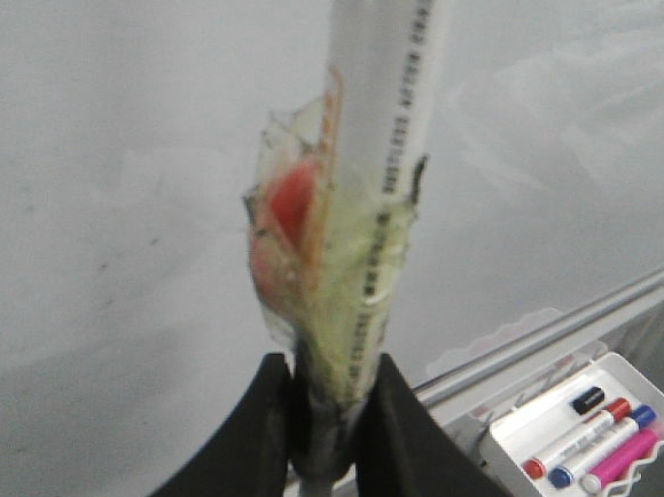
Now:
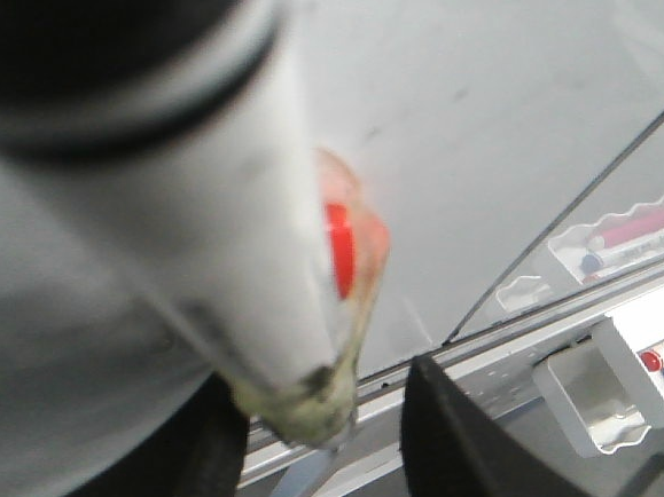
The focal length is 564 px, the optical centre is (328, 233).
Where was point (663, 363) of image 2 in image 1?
[545, 469]
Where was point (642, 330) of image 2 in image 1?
[524, 441]
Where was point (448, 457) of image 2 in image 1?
on the gripper
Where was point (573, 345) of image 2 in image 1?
hidden
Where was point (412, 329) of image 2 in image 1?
hidden
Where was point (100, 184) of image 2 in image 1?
out of view
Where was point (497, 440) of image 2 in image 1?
on the gripper
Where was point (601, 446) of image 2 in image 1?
out of view
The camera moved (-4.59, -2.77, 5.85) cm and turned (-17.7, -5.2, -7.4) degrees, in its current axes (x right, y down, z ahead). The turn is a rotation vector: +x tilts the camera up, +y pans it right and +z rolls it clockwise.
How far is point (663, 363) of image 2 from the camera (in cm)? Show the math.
Same point in image 1: (545, 469)
Lens distortion: small
Without the rotation = (545, 469) rotated by (17.7, 5.2, 7.4) degrees = (565, 315)
Shift in x = 565 - 663 = -98 px
Pixels from centre = 565 - 328 = 237 px
Depth = (focal length * move right - pixels from centre * move ahead) / shift = (564 * (-4.59) - 237 * 5.85) / (-98) = (-2588.76 - 1386.45) / (-98) = -3975.21 / (-98) = 40.6 cm
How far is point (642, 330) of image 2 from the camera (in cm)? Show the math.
Same point in image 1: (524, 441)
Lens distortion: small
Without the rotation = (524, 441) rotated by (17.7, 5.2, 7.4) degrees = (551, 287)
Shift in x = 551 - 642 = -91 px
Pixels from centre = 551 - 328 = 223 px
Depth = (focal length * move right - pixels from centre * move ahead) / shift = (564 * (-4.59) - 223 * 5.85) / (-91) = (-2588.76 - 1304.55) / (-91) = -3893.31 / (-91) = 42.8 cm
